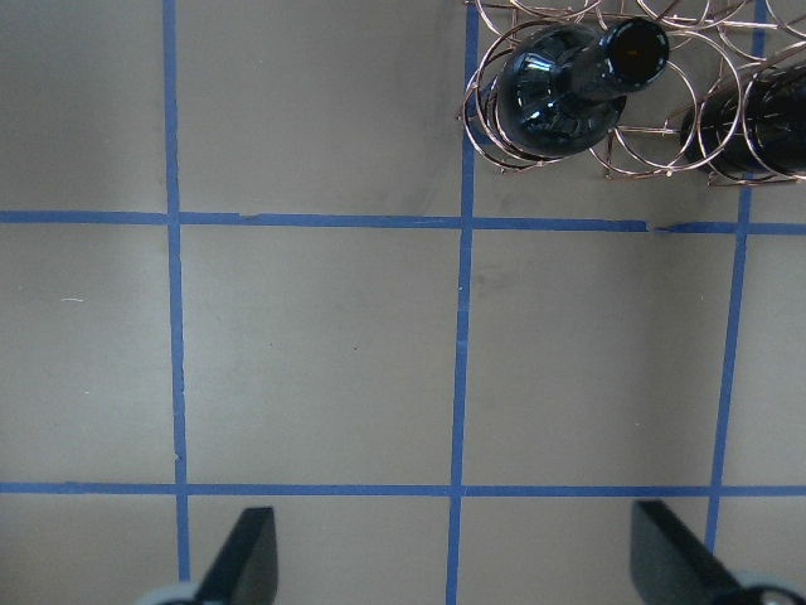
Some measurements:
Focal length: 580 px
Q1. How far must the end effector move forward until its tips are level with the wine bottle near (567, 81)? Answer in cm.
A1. 13.8 cm

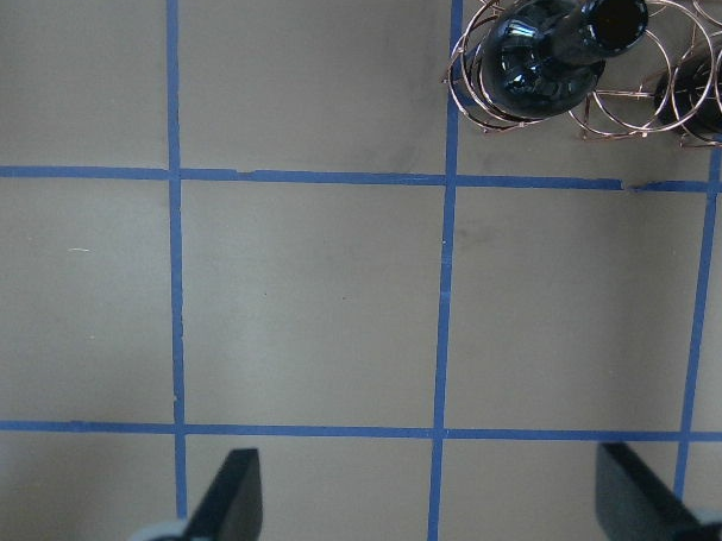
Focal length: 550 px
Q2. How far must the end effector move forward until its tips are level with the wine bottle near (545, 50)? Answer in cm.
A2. 14.2 cm

